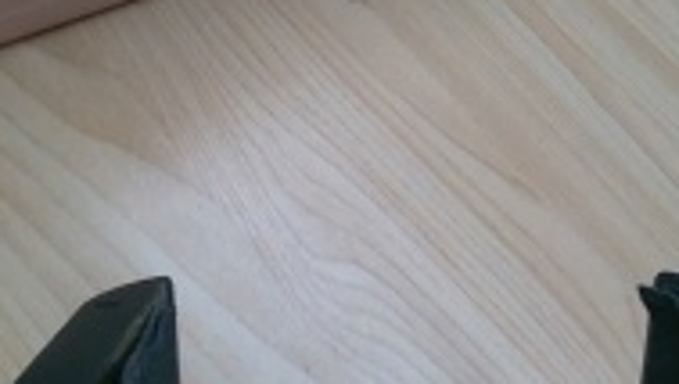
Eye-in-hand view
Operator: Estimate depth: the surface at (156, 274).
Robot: 22.1 centimetres.
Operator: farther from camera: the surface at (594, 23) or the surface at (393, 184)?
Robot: The surface at (594, 23).
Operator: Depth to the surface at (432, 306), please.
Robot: 23.5 centimetres.
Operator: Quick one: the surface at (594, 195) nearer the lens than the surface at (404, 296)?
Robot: No.
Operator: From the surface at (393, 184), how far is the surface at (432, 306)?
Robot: 4.5 centimetres.
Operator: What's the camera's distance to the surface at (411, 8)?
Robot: 30.7 centimetres.
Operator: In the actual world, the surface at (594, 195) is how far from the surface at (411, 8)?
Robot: 10.0 centimetres.
